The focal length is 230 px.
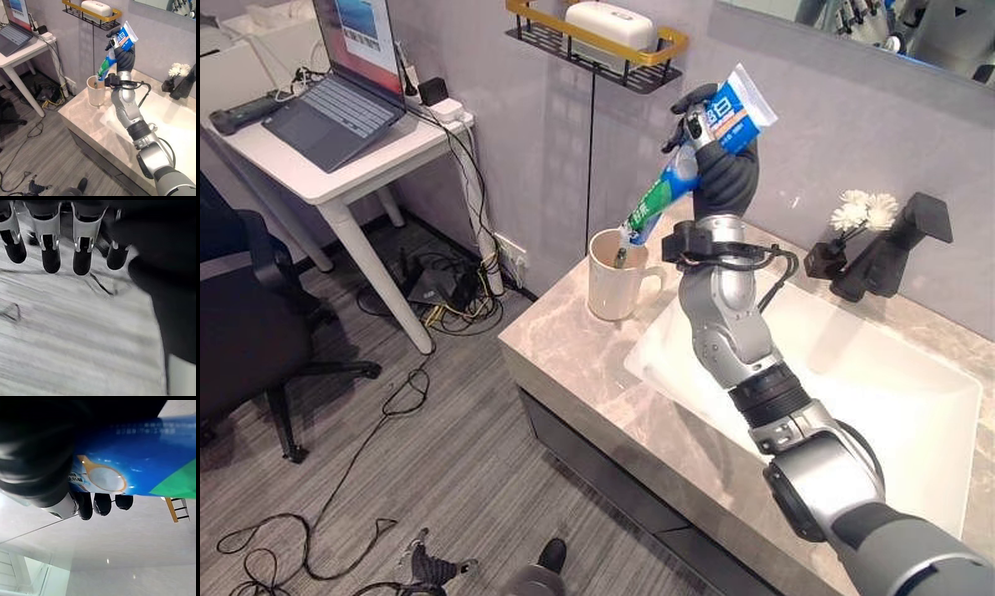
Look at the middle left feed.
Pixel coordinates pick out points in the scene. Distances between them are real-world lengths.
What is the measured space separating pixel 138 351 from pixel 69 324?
227mm

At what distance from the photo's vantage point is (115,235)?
0.234 feet

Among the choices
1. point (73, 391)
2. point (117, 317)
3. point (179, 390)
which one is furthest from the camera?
point (117, 317)

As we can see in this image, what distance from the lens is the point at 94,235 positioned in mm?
151

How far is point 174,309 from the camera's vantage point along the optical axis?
0.219 feet

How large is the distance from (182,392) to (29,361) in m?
0.520

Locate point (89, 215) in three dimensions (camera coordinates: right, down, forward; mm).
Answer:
(-4, -40, 115)

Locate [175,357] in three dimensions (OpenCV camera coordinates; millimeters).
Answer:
(31, 24, 96)

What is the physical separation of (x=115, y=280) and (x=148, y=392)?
1.301 feet

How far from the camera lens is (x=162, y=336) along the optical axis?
8.5cm

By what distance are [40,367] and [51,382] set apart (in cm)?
4.7

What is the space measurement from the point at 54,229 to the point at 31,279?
62.5 centimetres

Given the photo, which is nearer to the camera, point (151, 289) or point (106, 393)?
point (151, 289)

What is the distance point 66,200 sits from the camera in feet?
0.271

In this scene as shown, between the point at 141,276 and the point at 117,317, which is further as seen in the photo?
the point at 117,317

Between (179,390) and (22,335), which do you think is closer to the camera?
(179,390)

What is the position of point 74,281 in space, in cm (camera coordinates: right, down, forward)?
(-8.3, -5.9, 80.3)

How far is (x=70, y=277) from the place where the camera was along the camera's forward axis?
80.8 cm

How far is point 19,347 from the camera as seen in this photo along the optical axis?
0.597 meters

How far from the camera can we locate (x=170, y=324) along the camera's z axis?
0.071 metres

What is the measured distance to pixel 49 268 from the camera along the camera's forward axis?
0.180 m

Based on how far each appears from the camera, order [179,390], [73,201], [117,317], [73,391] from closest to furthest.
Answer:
[73,201] < [179,390] < [73,391] < [117,317]
